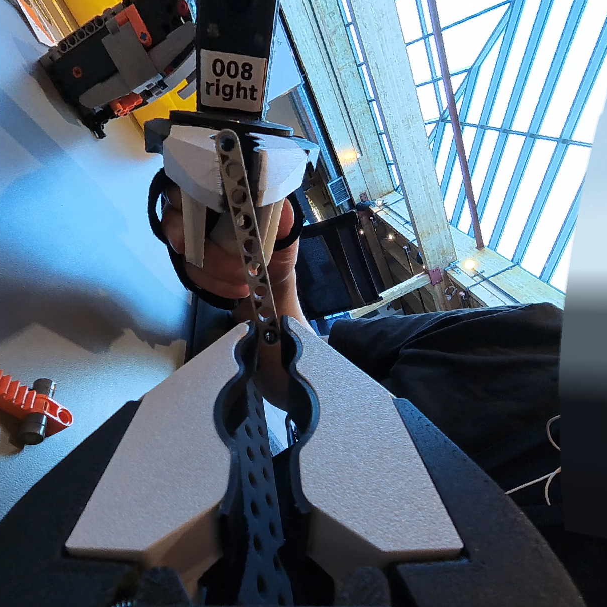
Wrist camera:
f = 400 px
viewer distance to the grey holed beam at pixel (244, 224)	13.6 cm.
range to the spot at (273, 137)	23.1 cm.
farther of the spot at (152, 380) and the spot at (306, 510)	The spot at (152, 380).
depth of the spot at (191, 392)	9.4 cm.
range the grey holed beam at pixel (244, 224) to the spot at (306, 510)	9.5 cm.
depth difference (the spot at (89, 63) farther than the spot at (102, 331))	11.8 cm.
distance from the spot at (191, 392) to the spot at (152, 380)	13.3 cm.
